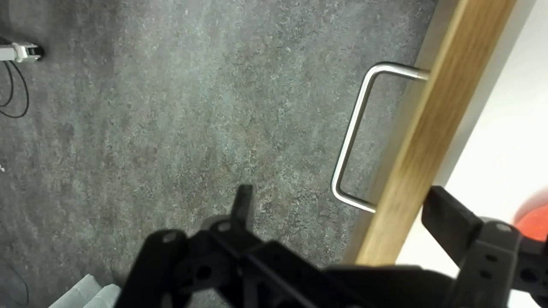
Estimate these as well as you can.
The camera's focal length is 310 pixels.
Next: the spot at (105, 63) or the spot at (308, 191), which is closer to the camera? It looks like the spot at (308, 191) is nearer.
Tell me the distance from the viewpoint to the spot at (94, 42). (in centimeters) I'd say 130.5 cm.
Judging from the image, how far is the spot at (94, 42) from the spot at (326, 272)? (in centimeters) 151.9 cm or so.
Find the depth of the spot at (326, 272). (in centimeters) Somewhere near 9.2 cm.
